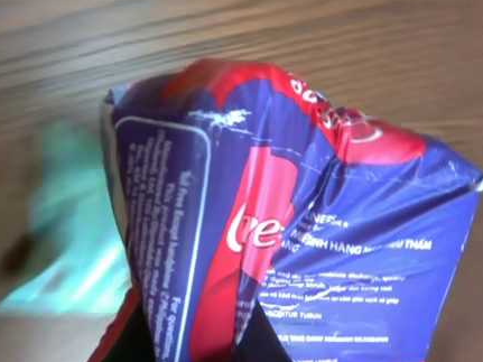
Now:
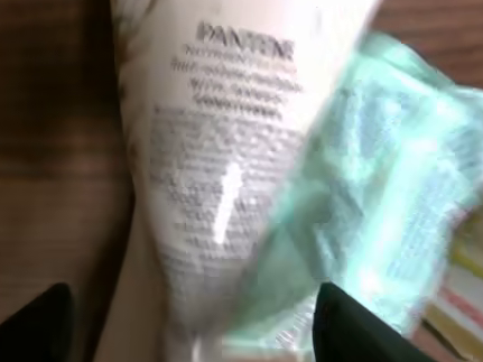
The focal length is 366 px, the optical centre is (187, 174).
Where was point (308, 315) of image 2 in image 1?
[60, 270]
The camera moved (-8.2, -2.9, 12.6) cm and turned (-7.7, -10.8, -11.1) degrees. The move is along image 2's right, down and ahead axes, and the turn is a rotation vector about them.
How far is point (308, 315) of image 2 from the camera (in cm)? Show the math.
Same point in image 1: (60, 270)
Lens distortion: small
Corrected for the turn = (60, 270) rotated by (7.7, 10.8, 11.1) degrees = (125, 198)
Disparity in x = 125 - 308 = -183 px
Pixels from centre = 125 - 187 = -62 px
Depth = (focal length * move right - pixels from centre * move ahead) / disparity = (366 * (-8.2) - (-62) * 12.6) / (-183) = (-3001.2 - (-781.2)) / (-183) = -2220 / (-183) = 12.1 cm
